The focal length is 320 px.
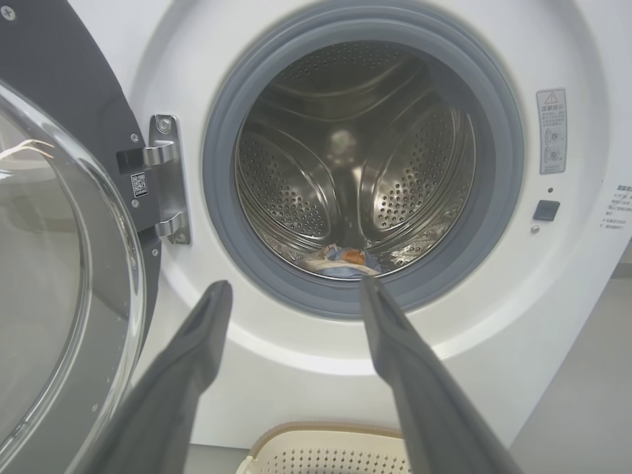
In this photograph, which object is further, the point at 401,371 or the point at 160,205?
the point at 160,205

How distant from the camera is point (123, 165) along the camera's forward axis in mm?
272

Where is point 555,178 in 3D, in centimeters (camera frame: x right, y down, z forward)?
(24.9, -6.0, 33.9)

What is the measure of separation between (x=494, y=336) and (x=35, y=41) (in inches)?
20.24

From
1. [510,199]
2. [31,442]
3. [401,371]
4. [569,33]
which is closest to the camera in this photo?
[401,371]

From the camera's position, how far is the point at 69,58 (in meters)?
0.215

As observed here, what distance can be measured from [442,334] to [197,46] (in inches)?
16.85

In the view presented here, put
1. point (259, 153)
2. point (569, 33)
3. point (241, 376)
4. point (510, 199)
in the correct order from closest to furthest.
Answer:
point (569, 33), point (510, 199), point (241, 376), point (259, 153)

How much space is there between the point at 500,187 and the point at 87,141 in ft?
1.241

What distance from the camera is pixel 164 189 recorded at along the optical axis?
13.37 inches

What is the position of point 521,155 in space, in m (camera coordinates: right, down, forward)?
(0.207, -0.082, 0.331)

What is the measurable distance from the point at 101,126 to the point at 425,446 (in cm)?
29.0

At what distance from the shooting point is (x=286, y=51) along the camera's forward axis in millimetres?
295

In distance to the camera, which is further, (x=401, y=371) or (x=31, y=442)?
(x=31, y=442)

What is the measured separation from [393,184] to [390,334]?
65.4cm

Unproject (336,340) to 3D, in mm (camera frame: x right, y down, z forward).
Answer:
(28, 141, 431)

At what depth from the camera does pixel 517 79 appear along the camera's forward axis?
0.304 m

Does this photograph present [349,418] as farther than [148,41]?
Yes

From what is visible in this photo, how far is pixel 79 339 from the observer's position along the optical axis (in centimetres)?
23.6

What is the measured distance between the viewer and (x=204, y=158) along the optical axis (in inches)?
13.23

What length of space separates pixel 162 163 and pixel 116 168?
56 millimetres

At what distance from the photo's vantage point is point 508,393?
1.446 ft

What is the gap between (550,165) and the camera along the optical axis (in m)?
0.335
